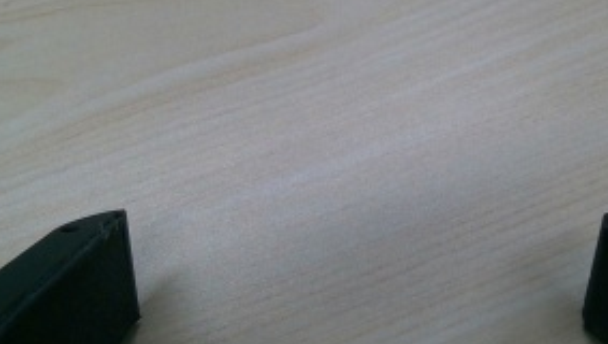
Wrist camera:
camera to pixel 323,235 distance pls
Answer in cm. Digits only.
10.6
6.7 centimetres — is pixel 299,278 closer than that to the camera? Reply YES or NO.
NO
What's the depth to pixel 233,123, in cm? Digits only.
12.2
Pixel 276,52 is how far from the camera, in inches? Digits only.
5.3
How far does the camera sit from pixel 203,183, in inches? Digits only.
4.5
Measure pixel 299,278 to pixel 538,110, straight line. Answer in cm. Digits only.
7.6
